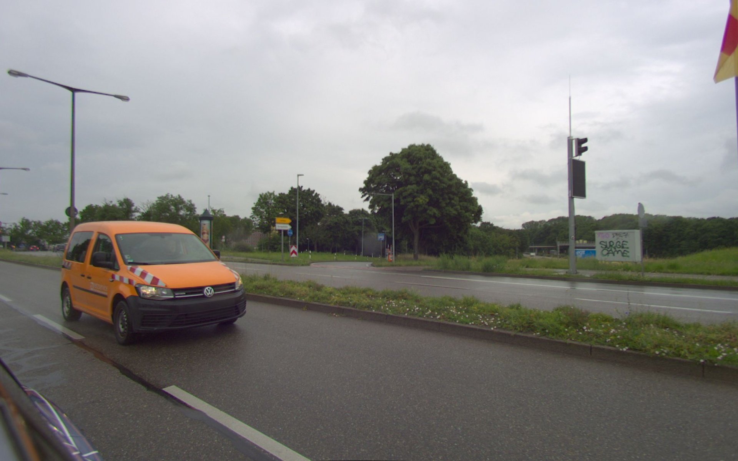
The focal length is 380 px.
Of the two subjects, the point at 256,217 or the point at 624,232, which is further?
the point at 256,217

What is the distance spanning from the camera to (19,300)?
962 centimetres

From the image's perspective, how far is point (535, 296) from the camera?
9.92 meters

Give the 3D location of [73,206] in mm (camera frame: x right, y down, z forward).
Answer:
(-16545, -1285, 21921)

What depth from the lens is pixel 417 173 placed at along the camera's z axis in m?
38.9

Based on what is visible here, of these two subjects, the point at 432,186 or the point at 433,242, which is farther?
the point at 433,242

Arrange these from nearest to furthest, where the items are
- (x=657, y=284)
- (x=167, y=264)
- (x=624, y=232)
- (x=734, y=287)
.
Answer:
(x=167, y=264)
(x=734, y=287)
(x=657, y=284)
(x=624, y=232)

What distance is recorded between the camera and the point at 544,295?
10.3m

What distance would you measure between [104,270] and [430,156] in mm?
36946

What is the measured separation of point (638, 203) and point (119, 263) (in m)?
17.8

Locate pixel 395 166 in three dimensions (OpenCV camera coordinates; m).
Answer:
(3.18, -6.01, 37.68)

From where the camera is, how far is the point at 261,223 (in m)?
70.2

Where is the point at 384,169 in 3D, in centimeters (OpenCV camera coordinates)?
(214, -581, 3876)

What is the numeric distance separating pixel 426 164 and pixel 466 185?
557 cm

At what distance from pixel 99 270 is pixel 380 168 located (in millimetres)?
34148

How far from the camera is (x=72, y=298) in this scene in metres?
6.64

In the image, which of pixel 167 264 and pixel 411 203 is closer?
pixel 167 264

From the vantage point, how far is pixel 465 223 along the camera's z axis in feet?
136

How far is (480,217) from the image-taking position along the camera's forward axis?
39820mm

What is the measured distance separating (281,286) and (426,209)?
28.5 metres

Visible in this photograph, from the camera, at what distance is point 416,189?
120 feet

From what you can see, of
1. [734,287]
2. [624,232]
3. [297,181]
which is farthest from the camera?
[297,181]

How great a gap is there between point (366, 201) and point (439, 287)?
107 feet
